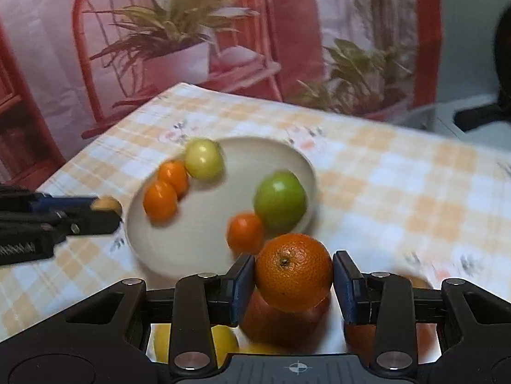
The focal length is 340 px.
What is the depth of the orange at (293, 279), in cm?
14.6
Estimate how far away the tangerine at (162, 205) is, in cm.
34.0
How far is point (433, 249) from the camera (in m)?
0.276
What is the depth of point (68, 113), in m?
0.605
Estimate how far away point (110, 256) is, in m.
0.319
